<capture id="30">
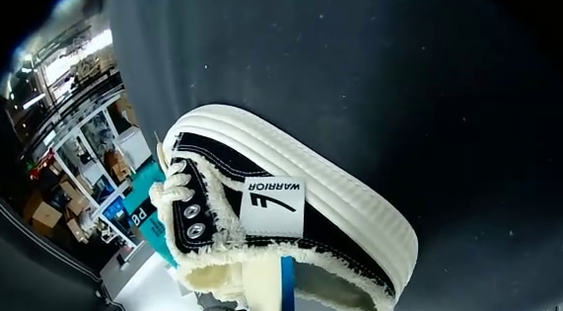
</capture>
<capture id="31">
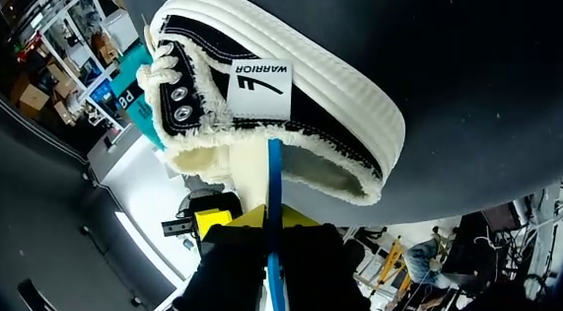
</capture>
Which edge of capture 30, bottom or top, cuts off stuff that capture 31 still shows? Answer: bottom
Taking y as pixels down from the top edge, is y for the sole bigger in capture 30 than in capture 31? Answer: yes
